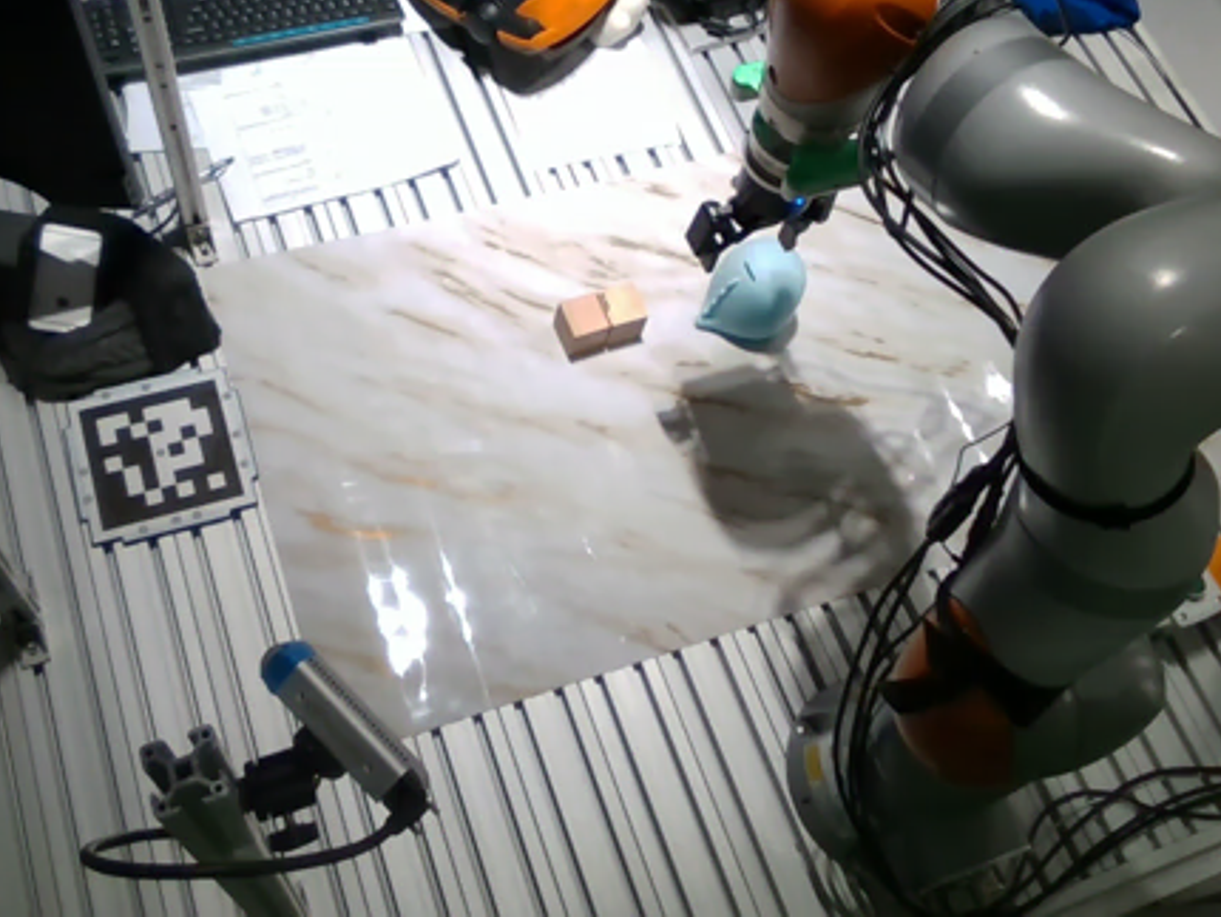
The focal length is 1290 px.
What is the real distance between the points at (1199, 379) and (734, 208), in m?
0.592
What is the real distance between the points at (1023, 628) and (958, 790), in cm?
16.1
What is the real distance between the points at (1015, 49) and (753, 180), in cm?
36.9
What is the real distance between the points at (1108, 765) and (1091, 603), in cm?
19.4
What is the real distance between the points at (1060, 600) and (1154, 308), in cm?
25.2
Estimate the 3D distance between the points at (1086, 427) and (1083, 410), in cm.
1.3
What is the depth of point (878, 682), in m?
1.013
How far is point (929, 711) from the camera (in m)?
0.957
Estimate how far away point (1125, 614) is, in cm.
85.7
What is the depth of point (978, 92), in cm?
84.6
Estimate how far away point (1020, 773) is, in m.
0.956
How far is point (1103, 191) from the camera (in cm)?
81.5
